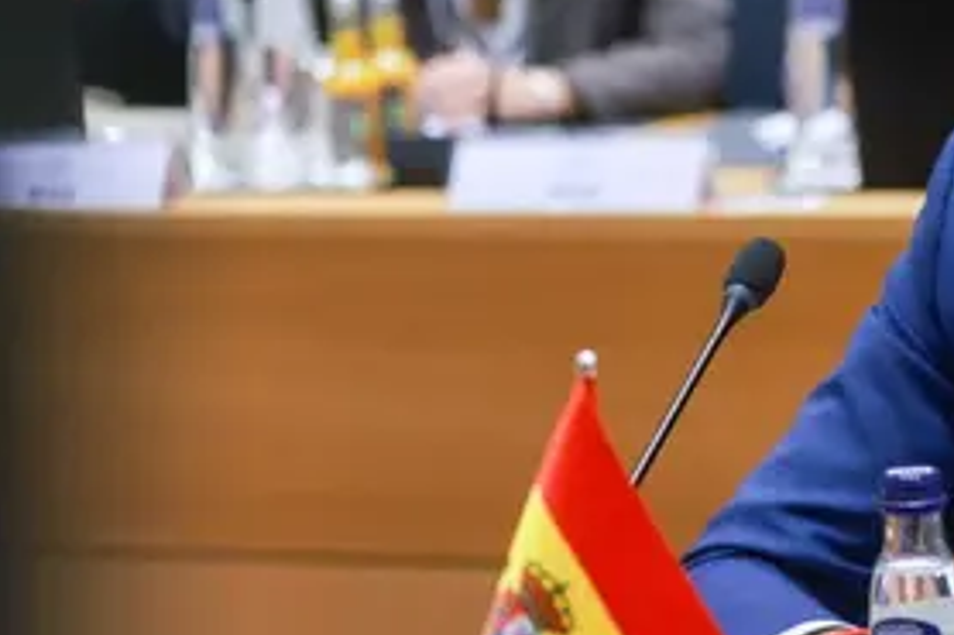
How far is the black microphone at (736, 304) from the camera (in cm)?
417.3
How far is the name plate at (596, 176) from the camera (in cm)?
699.1
